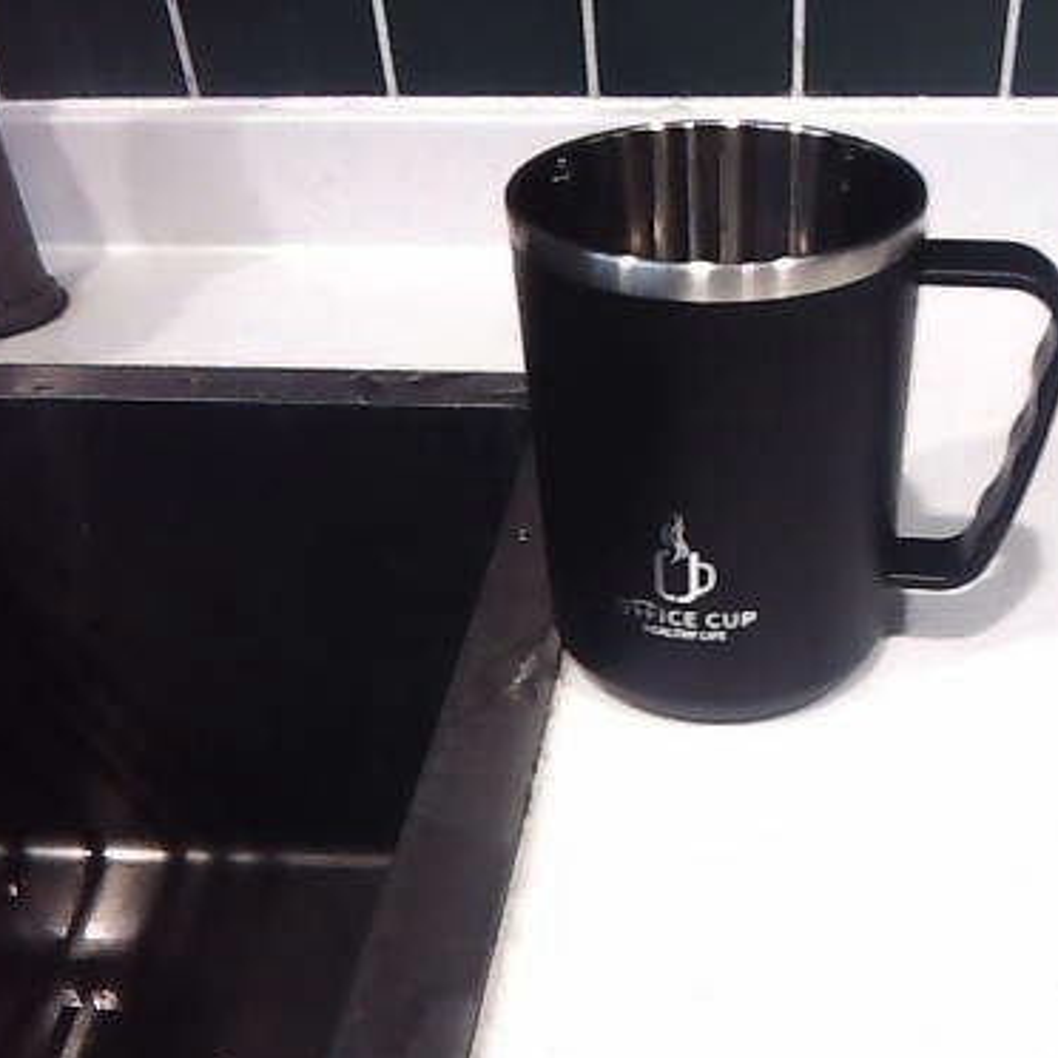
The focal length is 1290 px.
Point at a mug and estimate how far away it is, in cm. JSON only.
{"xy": [720, 277], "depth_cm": 23.1}
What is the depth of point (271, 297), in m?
0.492
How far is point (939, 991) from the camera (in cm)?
24.2
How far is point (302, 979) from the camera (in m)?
0.489
